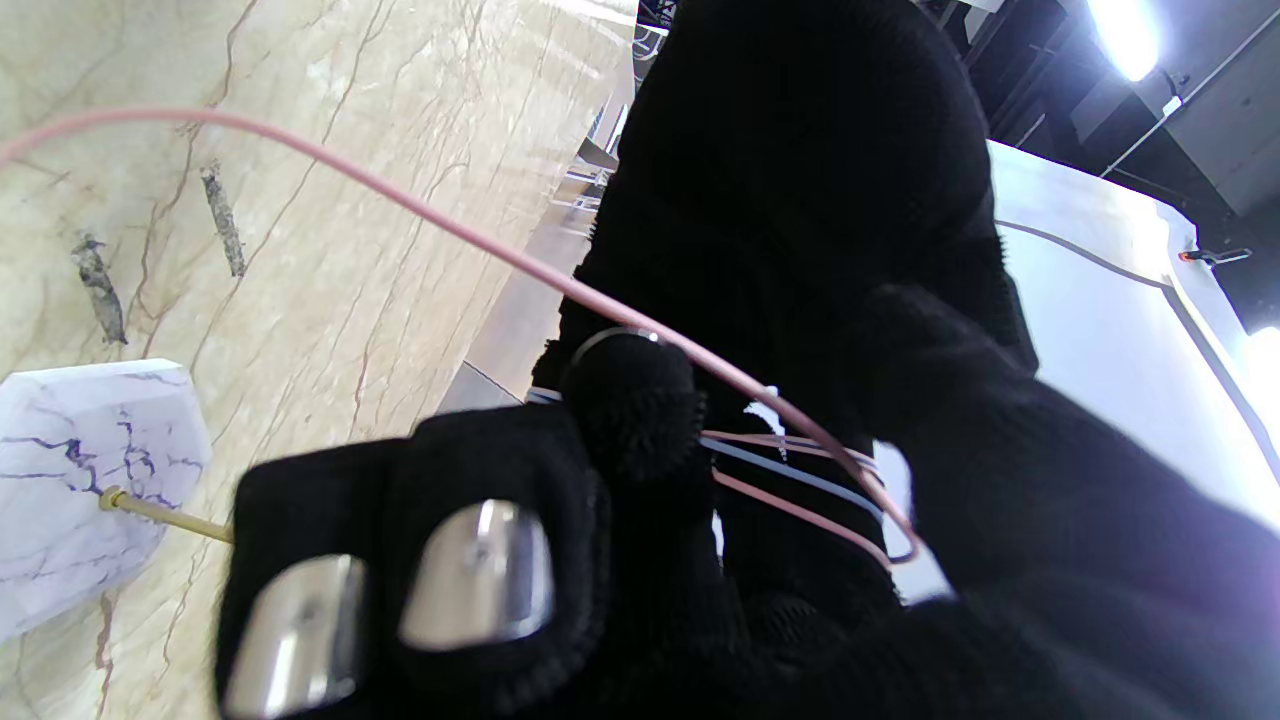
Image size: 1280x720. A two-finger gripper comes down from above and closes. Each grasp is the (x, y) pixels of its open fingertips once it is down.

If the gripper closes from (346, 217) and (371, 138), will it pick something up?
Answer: Yes

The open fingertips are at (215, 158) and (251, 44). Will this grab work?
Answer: No

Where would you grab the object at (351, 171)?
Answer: [[344, 198], [358, 148]]

